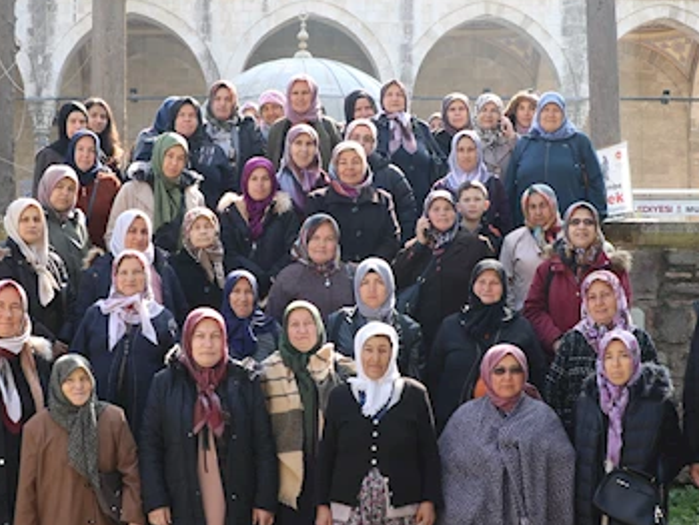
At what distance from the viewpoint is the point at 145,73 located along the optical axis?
29417 mm

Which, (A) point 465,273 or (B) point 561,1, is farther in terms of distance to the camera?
(B) point 561,1

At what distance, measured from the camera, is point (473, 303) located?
20.7 ft

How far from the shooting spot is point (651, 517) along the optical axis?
17.3ft

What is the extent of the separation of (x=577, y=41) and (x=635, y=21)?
1608 mm

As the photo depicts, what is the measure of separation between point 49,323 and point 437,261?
2044 mm

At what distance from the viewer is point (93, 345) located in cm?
609

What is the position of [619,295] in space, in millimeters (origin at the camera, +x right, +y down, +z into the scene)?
(1201, 148, 5879)

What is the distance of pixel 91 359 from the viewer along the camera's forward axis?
609 cm

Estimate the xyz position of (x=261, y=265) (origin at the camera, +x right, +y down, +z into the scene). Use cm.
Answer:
(-49, 2, 736)

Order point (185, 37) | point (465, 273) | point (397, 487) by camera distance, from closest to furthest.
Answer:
point (397, 487) < point (465, 273) < point (185, 37)

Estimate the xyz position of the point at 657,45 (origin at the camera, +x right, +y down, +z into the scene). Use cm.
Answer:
(709, -499, 3059)

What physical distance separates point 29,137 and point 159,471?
23288mm

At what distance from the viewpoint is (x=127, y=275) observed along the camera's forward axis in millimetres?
6032

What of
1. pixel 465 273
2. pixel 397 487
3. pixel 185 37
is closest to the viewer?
pixel 397 487

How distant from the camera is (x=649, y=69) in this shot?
3089 cm

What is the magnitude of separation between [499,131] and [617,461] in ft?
11.2

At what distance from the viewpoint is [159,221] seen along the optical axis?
7341mm

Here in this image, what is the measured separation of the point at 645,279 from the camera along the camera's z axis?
8.97m

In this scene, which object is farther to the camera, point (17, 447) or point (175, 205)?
point (175, 205)

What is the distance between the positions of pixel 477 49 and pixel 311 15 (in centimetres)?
571

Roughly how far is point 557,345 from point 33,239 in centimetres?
257

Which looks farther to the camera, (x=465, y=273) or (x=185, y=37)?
(x=185, y=37)
